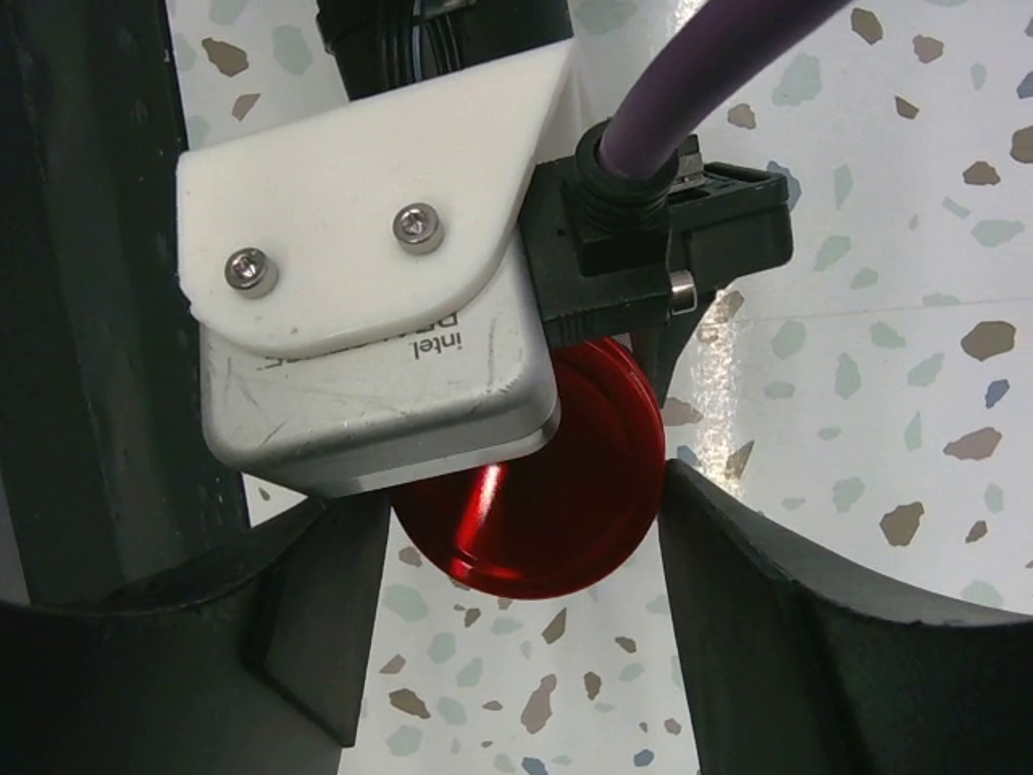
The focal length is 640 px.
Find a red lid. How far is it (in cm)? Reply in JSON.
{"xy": [536, 525], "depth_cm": 13.2}
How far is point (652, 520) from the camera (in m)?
0.103
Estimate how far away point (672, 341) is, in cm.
18.7
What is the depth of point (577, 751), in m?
0.285
